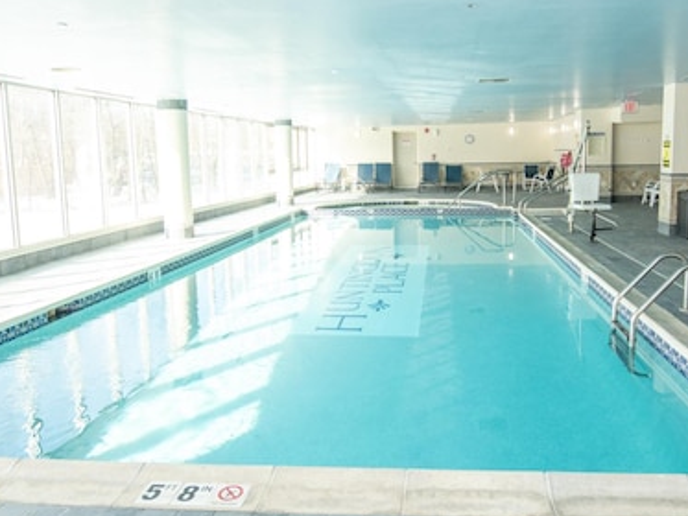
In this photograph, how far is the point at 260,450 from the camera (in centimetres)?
395

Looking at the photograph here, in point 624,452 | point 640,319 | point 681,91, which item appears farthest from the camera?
point 681,91

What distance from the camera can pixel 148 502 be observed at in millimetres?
2660

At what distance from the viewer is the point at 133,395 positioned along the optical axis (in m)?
4.90

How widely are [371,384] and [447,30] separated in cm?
283

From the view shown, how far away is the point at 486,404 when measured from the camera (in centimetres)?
446

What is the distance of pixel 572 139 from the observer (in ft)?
66.7

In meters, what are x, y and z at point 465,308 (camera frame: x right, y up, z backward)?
(1.20, -0.50, -7.00)

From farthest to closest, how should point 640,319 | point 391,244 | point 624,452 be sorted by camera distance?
point 391,244
point 640,319
point 624,452

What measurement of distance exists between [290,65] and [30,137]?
4.30m

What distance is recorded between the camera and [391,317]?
22.1ft

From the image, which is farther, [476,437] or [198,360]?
[198,360]

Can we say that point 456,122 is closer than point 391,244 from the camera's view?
No

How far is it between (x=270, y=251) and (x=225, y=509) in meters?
8.69

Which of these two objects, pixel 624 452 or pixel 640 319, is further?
pixel 640 319

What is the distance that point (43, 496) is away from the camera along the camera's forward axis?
2753 millimetres

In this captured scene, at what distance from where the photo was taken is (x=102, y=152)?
10907 mm

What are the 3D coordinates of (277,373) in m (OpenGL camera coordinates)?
(-0.47, -0.83, -5.22)

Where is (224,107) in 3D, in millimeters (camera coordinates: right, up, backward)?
(-2212, 2790, -13766)

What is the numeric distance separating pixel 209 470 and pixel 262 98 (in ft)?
31.0

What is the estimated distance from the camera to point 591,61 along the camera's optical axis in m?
7.59

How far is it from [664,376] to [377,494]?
280 centimetres

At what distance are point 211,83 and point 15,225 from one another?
2876 mm
